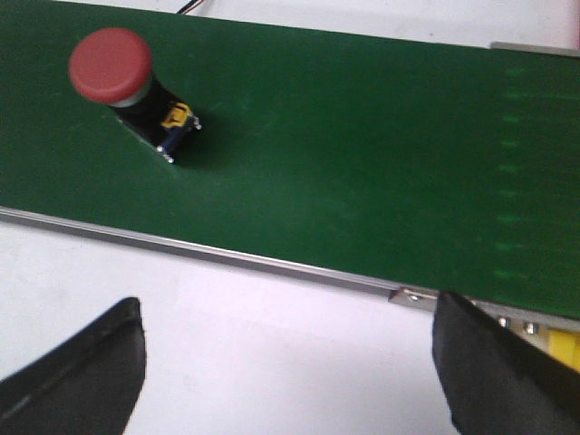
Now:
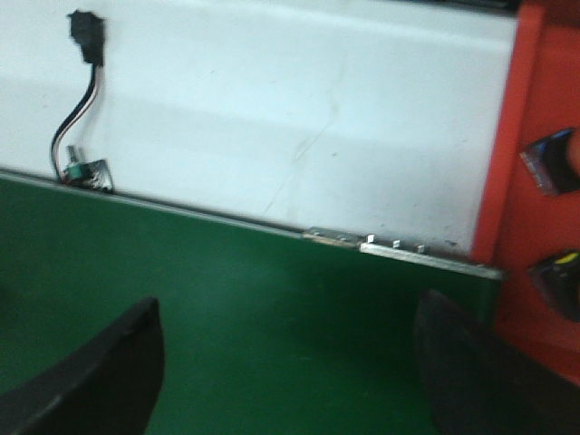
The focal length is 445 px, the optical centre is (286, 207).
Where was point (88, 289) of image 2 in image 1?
[226, 99]
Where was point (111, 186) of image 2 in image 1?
hidden
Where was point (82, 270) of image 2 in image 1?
[220, 83]
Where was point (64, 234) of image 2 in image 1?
[205, 52]
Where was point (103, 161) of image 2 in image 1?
hidden
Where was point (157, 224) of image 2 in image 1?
[295, 40]
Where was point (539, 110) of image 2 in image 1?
out of view
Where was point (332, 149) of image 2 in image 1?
[429, 32]
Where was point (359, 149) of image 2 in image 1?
[455, 31]
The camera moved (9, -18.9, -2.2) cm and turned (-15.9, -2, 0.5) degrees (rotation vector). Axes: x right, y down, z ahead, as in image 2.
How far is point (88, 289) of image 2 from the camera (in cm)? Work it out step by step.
In image 1: (226, 99)
Lens distortion: small
Without the rotation = (226, 99) rotated by (15.9, 2, -0.5) degrees = (234, -44)
Shift in y = -44 - 289 = -333 px
Pixels from centre = -44 - 207 = -251 px
Depth = (focal length * move down - pixels from centre * move ahead) / shift = (445 * (-18.9) - (-251) * (-2.2)) / (-333) = (-8410.5 - 552.2) / (-333) = -8962.7 / (-333) = 26.9 cm
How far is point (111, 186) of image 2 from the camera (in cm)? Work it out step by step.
In image 1: hidden, so can't triangulate
Depth by eye ~ 34.0 cm
